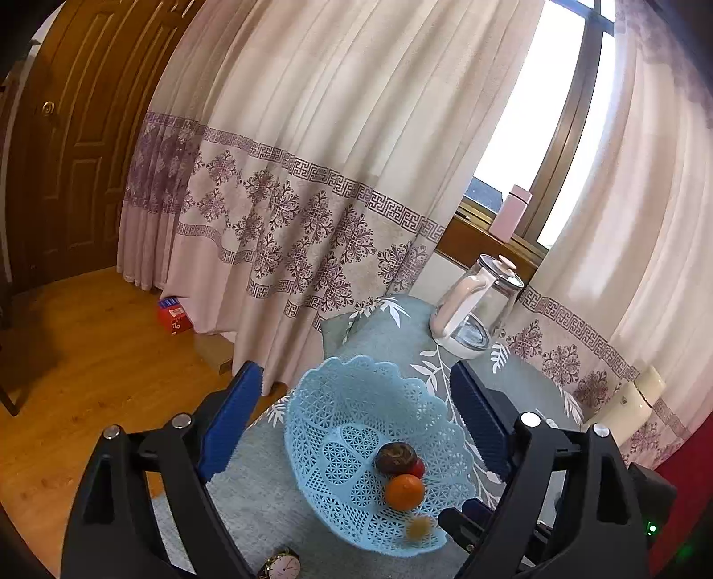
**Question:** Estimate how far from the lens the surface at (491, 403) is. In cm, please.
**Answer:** 8.1cm

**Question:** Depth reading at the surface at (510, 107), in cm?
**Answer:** 63.2cm

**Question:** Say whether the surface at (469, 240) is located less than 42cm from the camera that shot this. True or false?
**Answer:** False

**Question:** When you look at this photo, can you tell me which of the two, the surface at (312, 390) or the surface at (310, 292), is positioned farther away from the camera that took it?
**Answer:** The surface at (310, 292)

